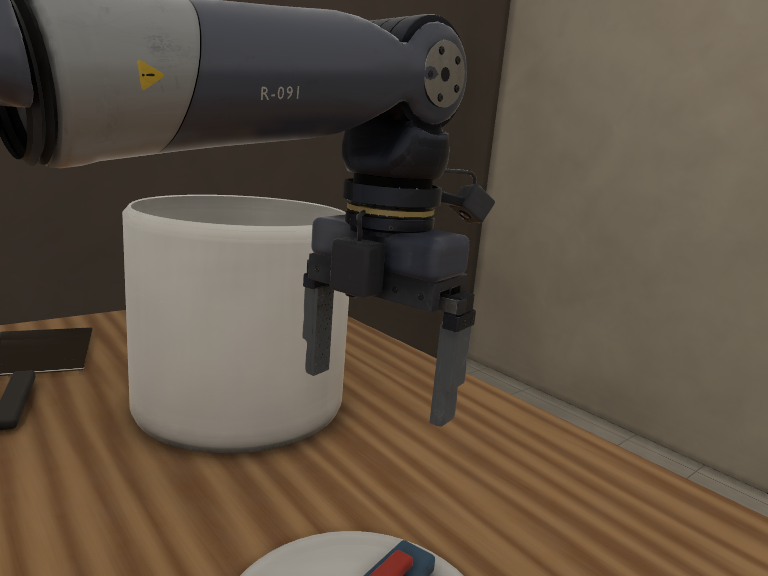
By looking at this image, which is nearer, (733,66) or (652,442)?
(733,66)

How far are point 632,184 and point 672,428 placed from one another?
110.7 centimetres

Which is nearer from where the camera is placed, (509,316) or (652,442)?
(652,442)

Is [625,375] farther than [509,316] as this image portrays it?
No

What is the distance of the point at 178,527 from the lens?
678 mm

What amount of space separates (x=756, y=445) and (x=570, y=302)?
0.98 metres

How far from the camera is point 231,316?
0.78 metres

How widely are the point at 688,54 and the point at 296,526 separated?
2.45 m

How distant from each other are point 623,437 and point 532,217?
1167 mm

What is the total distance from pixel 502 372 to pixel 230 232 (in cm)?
268.9

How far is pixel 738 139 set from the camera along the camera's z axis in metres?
2.21

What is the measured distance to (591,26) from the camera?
261.2 cm

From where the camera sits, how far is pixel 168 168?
2027mm

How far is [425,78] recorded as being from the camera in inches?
13.52

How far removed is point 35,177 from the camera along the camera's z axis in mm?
1772

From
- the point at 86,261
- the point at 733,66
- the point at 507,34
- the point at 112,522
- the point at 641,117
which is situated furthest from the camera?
the point at 507,34

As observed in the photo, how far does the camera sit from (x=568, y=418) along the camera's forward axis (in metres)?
2.76

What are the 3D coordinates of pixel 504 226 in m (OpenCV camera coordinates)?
(0.664, -0.339, 3.110)

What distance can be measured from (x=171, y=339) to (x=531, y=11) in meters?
2.72

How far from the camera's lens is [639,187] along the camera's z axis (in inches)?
99.24

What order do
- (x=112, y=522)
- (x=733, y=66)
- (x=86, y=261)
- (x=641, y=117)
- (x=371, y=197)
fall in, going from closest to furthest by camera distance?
(x=371, y=197) < (x=112, y=522) < (x=86, y=261) < (x=733, y=66) < (x=641, y=117)

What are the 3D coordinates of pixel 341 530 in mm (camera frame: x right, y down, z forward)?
(-52, 299, 697)

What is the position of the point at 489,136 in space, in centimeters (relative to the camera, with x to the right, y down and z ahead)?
(57.6, -82.7, 308.3)
